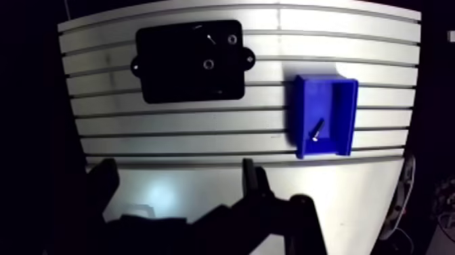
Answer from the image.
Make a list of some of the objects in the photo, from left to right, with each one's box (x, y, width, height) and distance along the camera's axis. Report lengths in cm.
1. metal bolt: [203, 59, 12, 11], 47.3 cm
2. metal bolt: [228, 35, 9, 10], 45.4 cm
3. blue plastic bin: [293, 76, 65, 83], 50.1 cm
4. metal bolt: [311, 119, 14, 23], 50.9 cm

